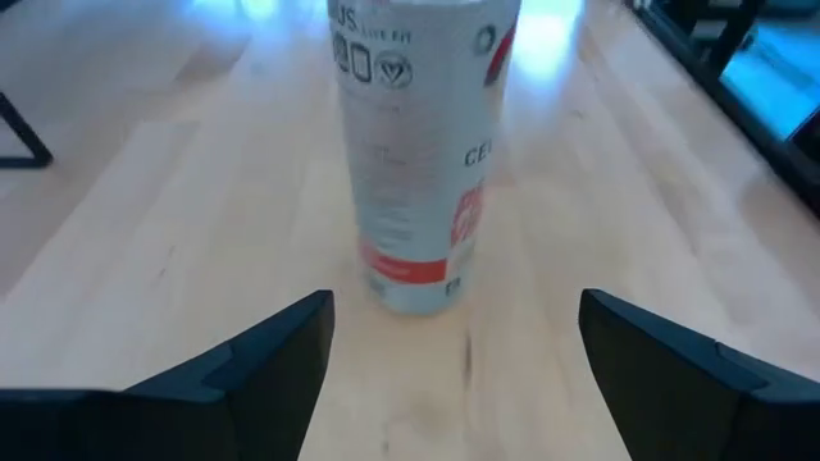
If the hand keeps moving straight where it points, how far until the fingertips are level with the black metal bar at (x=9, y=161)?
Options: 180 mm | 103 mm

180 mm

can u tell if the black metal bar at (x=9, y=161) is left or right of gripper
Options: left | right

left

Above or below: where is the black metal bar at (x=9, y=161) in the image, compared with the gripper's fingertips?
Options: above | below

above

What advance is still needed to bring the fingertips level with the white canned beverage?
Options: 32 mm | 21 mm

21 mm

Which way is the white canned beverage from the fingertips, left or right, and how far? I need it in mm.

left by 9 mm

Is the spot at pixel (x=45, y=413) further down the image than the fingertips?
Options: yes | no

yes

